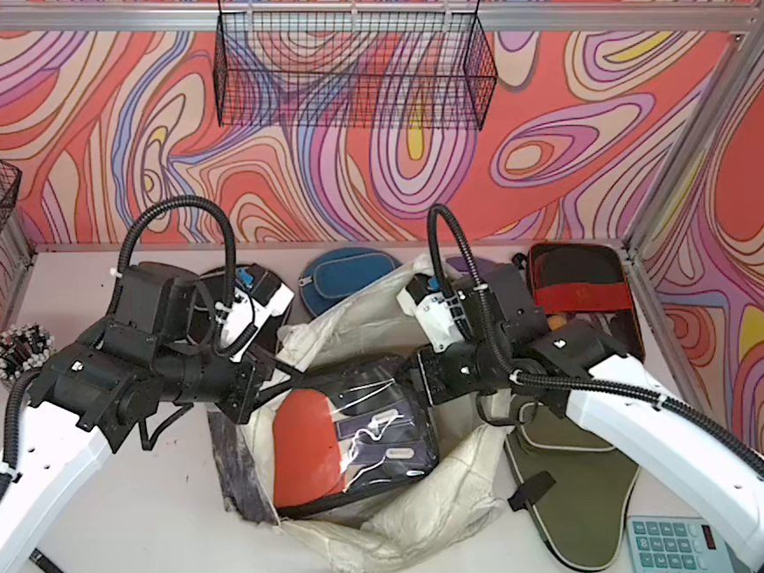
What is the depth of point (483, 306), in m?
0.616
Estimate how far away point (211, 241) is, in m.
1.255
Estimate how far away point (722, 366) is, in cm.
102.4
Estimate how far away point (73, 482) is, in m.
0.477
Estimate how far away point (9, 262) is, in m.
1.219
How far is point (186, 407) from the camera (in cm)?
63.9
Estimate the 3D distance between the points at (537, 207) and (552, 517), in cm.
59.3
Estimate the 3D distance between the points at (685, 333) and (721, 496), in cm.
75.5
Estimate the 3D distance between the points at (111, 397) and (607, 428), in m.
0.403
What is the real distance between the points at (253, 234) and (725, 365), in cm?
83.3
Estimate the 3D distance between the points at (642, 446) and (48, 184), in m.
1.018
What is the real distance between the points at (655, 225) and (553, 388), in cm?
80.3
